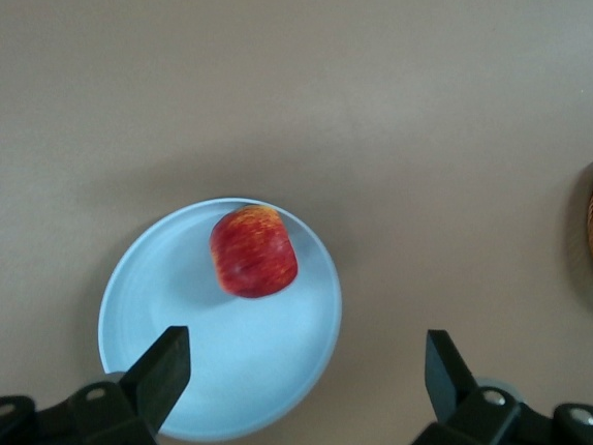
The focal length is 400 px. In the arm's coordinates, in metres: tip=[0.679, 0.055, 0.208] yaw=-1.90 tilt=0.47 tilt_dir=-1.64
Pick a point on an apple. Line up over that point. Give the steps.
Apple: pixel (255, 264)
Where the gripper would land: (232, 291)
Offset right in the image: about 0.015 m
Offset up in the image: about 0.021 m
Image right, in the arm's axes = (cos(yaw), sin(yaw)) = (cos(-1.90), sin(-1.90)) = (-0.323, -0.946)
Image up, in the arm's axes = (-sin(yaw), cos(yaw)) = (0.946, -0.323)
Move = offset right * image right + offset up * image up = 0.015 * (-0.323, -0.946) + 0.021 * (0.946, -0.323) = (0.015, -0.021) m
Target = tip + move = (0.679, 0.055) + (0.015, -0.021) = (0.694, 0.034) m
Length of the move = sqrt(0.015^2 + (-0.021)^2) = 0.026 m
Lined up to begin with (within 0.02 m)? 0.026 >= 0.02, so no
